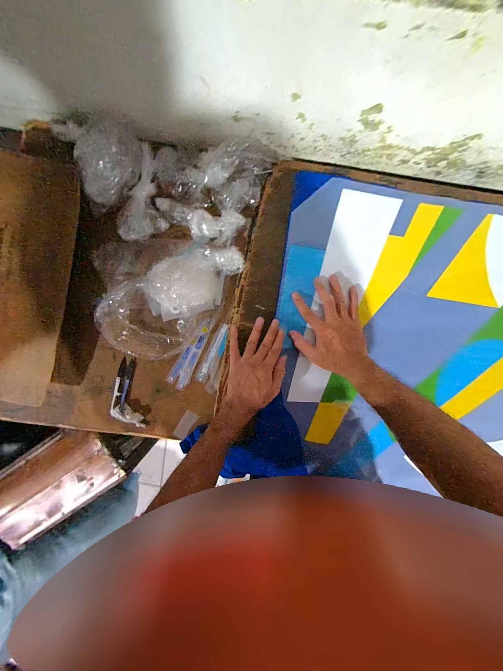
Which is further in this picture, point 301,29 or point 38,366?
point 38,366

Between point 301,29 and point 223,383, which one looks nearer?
point 301,29

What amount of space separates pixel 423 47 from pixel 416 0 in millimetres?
48

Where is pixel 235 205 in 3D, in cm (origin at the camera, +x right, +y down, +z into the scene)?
(-3.2, -25.6, 48.4)

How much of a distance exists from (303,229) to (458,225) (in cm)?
28.8

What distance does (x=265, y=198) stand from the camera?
0.467 meters

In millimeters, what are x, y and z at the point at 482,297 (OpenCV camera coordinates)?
(439, -72, 467)

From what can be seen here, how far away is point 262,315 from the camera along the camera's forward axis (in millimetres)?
472

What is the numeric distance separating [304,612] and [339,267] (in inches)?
22.04

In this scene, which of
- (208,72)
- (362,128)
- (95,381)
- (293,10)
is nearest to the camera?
(293,10)

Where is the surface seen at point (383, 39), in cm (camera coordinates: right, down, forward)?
(14.6, -32.6, 27.2)

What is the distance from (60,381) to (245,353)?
0.372 metres

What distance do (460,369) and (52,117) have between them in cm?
91.2

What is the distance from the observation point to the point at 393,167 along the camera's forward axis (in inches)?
18.32

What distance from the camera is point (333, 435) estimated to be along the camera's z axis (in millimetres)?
485

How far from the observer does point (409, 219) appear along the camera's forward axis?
1.526 ft

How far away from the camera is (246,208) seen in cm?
49.9

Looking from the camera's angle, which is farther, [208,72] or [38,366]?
[38,366]

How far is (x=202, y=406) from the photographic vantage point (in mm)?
527

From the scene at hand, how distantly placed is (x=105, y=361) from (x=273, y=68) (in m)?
0.561

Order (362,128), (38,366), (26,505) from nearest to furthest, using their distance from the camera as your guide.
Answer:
(362,128) → (38,366) → (26,505)

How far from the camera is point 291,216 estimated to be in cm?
46.4

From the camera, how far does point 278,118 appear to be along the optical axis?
0.394 m
